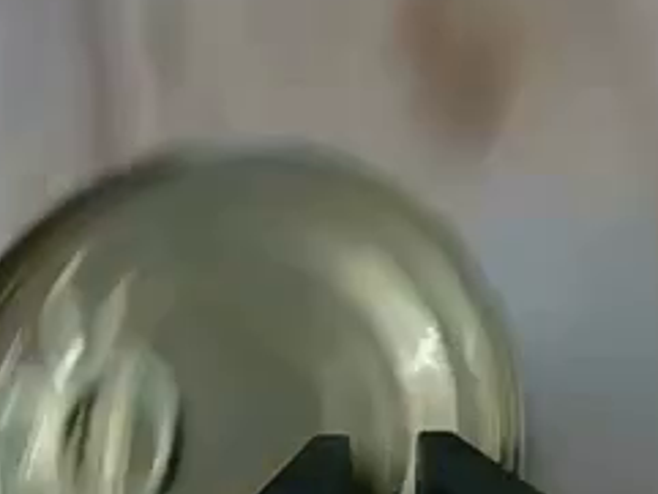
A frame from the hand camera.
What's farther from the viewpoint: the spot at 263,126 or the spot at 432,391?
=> spot at 263,126
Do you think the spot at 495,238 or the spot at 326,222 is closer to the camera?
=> spot at 326,222
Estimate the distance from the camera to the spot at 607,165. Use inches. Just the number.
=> 5.7
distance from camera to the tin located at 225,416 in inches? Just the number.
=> 4.7
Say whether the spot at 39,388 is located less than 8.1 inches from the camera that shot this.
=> yes
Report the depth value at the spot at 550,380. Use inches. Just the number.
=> 5.4
